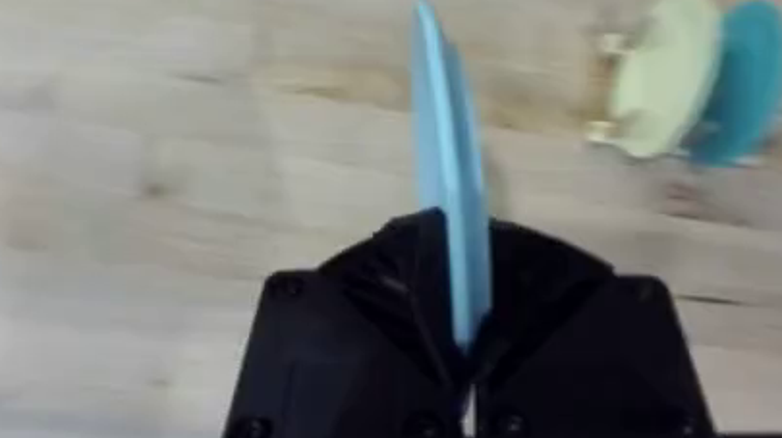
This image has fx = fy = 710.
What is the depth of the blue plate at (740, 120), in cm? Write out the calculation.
Actual span ~ 10.6 cm
Edges: (725, 164), (771, 2)
Apparent span = sqrt((771 - 725)**2 + (164 - 2)**2) = 168 px
Distance = focal length * actual span / apparent span = 710 * 10.6 / 168 = 44.8 cm
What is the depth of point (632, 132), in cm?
48.9
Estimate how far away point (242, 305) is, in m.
0.488
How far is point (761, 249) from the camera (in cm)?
53.3
